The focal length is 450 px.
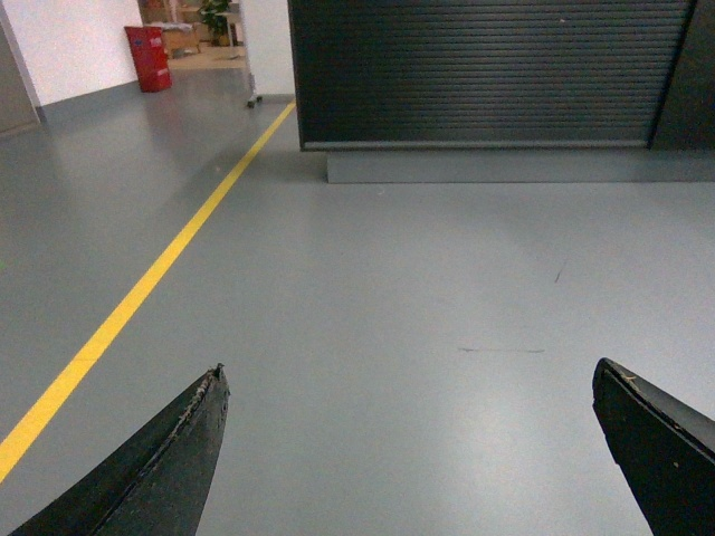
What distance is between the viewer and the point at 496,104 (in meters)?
1.599

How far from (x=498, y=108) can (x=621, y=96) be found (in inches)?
17.09

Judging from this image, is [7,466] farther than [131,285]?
No

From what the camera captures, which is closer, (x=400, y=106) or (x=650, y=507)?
(x=650, y=507)

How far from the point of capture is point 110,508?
63 mm

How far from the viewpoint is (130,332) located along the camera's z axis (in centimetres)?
100.8

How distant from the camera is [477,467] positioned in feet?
2.344

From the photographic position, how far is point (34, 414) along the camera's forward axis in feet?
2.647

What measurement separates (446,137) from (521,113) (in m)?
0.278

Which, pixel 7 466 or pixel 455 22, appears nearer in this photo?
pixel 7 466

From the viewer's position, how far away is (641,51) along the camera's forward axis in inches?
59.47

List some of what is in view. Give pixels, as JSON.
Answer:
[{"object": "red box", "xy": [146, 56]}]

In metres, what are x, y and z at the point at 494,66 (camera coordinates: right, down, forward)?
(0.433, -0.725, 1.538)

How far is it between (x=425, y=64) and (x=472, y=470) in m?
1.333

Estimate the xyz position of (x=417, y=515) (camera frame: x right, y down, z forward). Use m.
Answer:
(0.071, 0.351, 0.649)

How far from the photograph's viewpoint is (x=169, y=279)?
47.12 inches

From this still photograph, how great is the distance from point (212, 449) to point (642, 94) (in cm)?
191.7

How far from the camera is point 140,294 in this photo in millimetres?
1136
